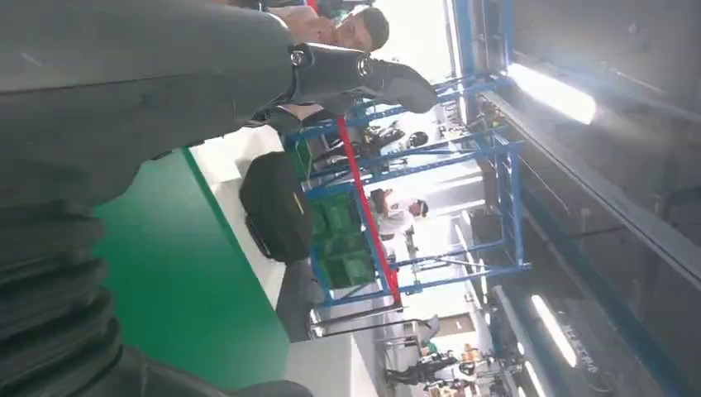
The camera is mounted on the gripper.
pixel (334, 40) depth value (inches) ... 54.1
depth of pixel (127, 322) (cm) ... 44.4
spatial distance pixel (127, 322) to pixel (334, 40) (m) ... 1.230
